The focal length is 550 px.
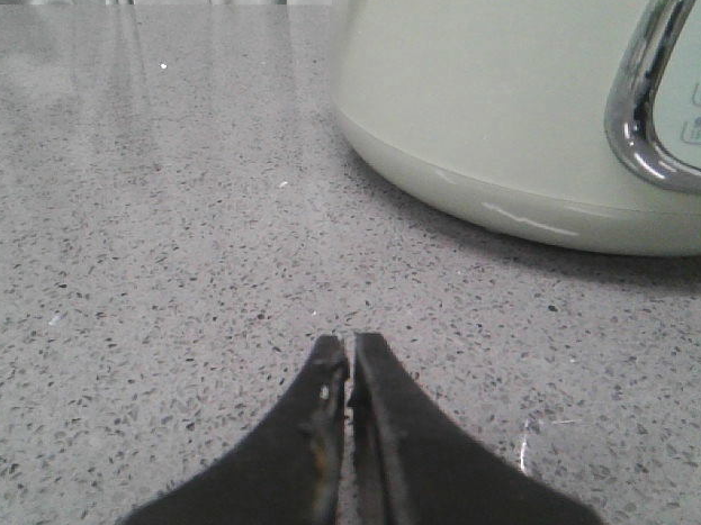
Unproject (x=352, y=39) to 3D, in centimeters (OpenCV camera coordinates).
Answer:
(0.1, -9.1, 22.4)

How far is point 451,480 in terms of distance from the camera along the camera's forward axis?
2.45 inches

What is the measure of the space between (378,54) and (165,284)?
0.119 m

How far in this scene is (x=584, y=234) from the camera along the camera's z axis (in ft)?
0.659

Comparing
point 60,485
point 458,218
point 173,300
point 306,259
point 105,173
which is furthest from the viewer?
point 105,173

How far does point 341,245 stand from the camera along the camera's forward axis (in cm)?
23.2

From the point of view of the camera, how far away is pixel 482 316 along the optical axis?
200 mm

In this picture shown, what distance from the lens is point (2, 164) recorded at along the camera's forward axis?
0.281 m

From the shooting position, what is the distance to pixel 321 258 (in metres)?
0.225

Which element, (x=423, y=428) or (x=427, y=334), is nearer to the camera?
(x=423, y=428)

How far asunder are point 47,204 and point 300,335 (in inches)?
5.72

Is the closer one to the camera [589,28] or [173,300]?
[589,28]

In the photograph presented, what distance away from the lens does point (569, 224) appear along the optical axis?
198mm

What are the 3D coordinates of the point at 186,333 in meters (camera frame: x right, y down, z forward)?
(-0.055, 0.024, 0.188)

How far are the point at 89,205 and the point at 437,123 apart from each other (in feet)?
0.527

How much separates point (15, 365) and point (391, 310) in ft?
0.402

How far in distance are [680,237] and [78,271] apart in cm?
22.0

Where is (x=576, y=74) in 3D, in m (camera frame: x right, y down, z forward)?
(0.068, -0.057, 0.167)

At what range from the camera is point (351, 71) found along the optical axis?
0.758 feet

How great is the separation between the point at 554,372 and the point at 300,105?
0.249 m

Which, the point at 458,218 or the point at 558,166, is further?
the point at 458,218

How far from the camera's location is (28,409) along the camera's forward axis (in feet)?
0.531

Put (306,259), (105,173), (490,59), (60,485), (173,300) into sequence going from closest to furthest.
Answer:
(60,485) → (490,59) → (173,300) → (306,259) → (105,173)
